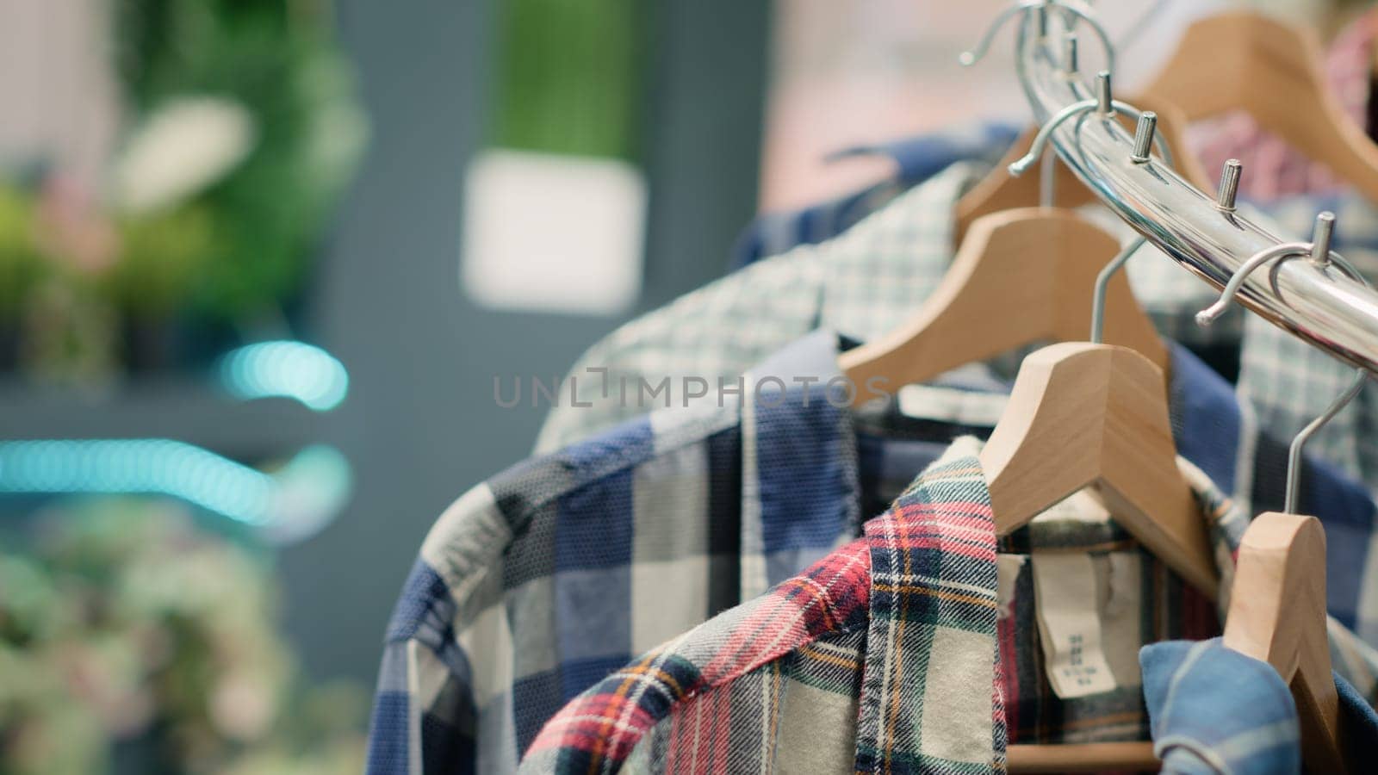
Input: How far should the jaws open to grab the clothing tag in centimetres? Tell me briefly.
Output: About 2.8 cm across.
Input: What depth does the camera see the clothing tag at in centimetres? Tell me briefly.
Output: About 60.1 cm from the camera.
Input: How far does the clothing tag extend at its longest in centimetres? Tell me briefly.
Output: 6.5 cm, roughly.
